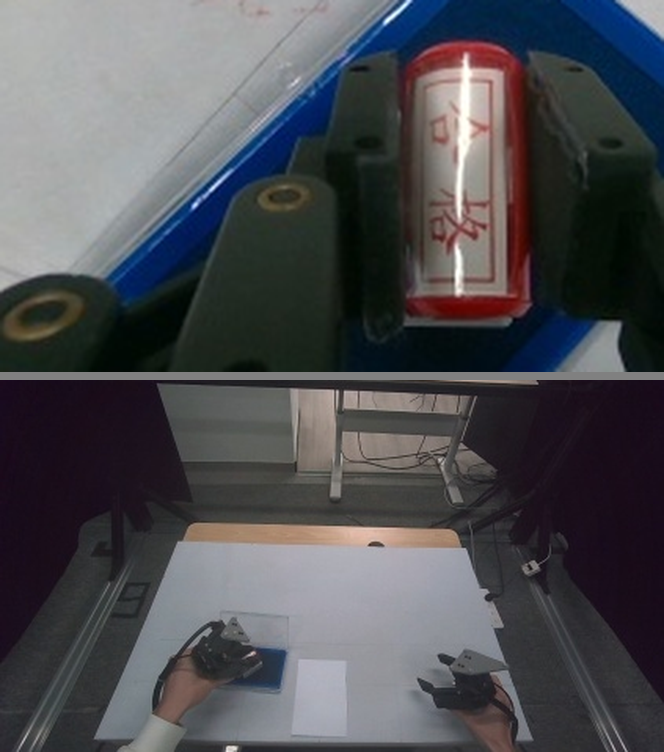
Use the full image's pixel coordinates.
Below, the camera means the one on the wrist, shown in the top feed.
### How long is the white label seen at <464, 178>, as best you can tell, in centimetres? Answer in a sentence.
Along its longest axis, the white label seen at <464, 178> measures 3.8 centimetres.

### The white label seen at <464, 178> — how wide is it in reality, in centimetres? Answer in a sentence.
The white label seen at <464, 178> is approximately 1.5 centimetres in width.

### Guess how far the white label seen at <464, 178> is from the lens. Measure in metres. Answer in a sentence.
The white label seen at <464, 178> is at a depth of 0.103 metres.

